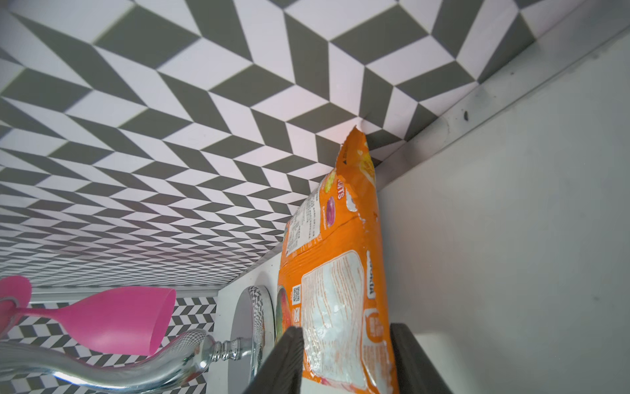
| lens-to-spot at pixel 286,173 distance | 0.171 m |
| camera-to-spot at pixel 442,98 distance | 0.112 m |
| the spot at pixel 371,26 observed depth | 0.082 m |
